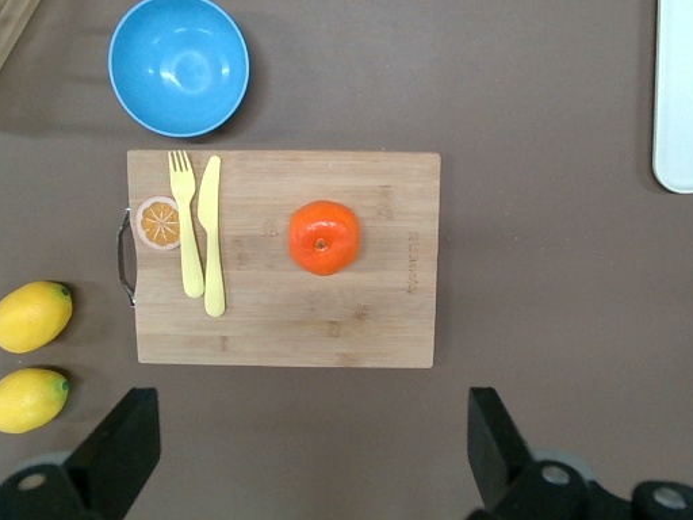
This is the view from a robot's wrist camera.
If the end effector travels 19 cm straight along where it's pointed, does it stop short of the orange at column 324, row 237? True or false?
true
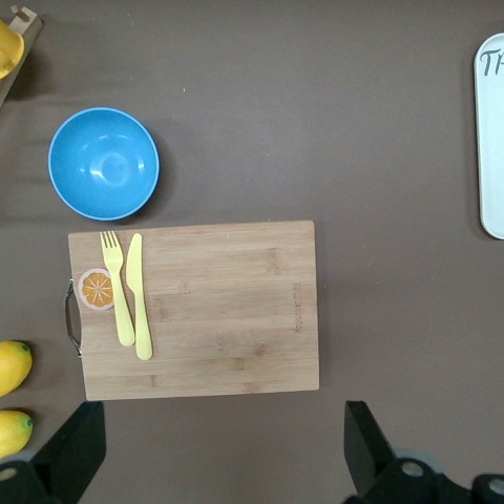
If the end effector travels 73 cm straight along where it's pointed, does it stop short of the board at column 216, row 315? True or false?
false
